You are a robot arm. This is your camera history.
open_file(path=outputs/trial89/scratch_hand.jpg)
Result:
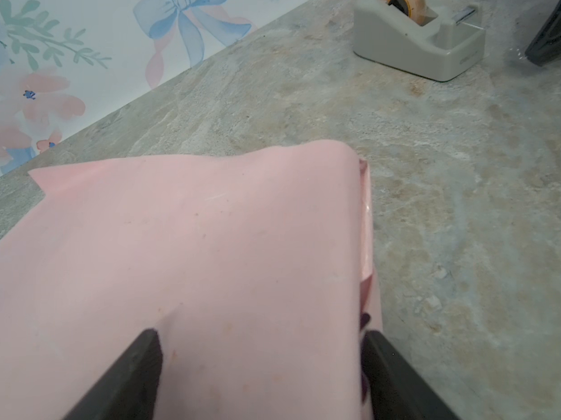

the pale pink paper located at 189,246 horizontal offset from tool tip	29 millimetres left
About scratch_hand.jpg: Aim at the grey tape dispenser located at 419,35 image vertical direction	Up
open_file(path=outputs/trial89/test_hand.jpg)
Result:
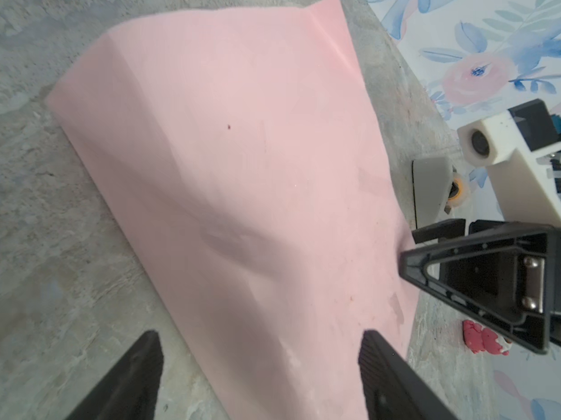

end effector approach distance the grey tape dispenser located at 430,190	316 millimetres
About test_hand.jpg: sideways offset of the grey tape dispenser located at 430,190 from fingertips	245 millimetres right
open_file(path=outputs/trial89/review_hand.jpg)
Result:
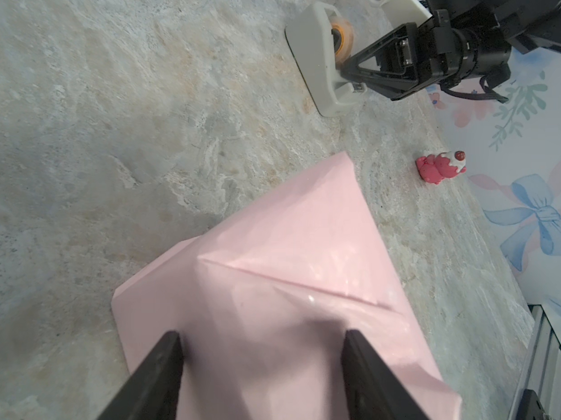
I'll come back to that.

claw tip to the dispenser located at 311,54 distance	320 millimetres
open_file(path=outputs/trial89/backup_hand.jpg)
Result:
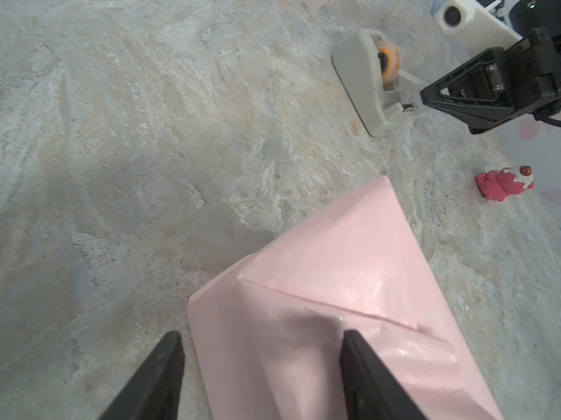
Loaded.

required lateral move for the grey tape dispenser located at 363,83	Right
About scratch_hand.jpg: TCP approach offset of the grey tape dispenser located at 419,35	228 millimetres
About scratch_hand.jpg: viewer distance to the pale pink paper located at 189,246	124 millimetres
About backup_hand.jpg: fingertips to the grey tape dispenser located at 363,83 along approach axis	308 millimetres
